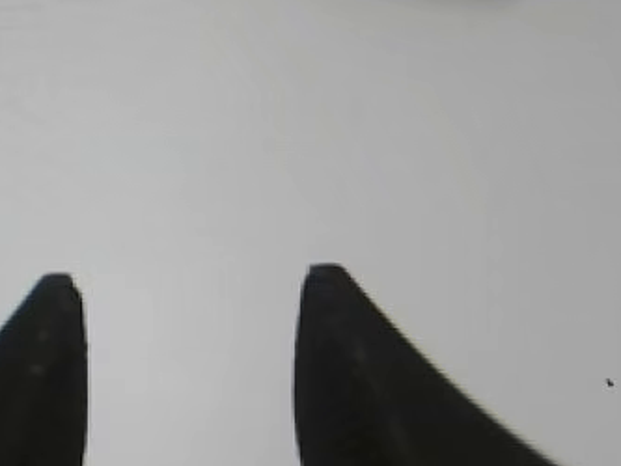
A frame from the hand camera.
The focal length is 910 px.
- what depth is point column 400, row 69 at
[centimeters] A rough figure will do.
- Approx. 45 cm.
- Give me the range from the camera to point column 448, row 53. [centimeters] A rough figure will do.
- Approx. 46 cm.
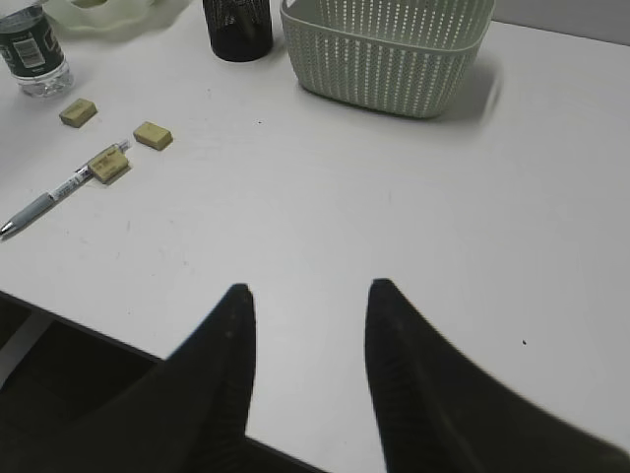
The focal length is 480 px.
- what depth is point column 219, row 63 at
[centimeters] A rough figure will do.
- Approx. 58 cm.
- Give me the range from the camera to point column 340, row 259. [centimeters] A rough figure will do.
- Approx. 40 cm.
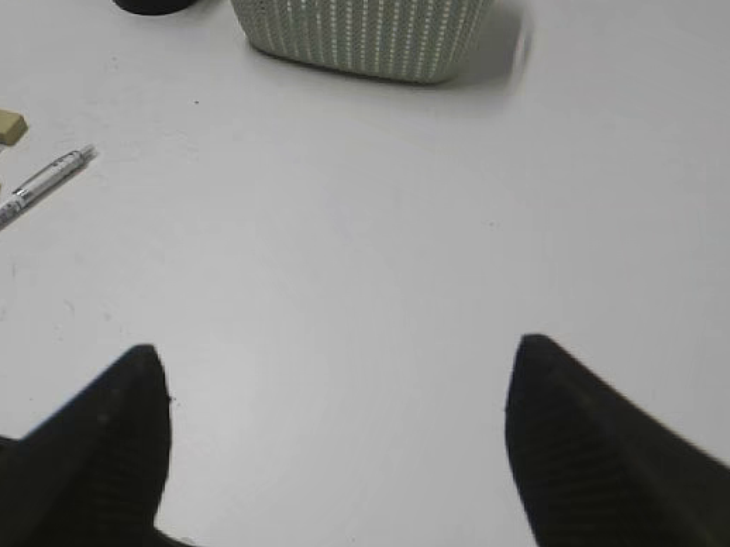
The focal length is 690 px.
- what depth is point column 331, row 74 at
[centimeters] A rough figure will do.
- Approx. 51 cm.
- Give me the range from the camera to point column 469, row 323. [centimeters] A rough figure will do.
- Approx. 39 cm.
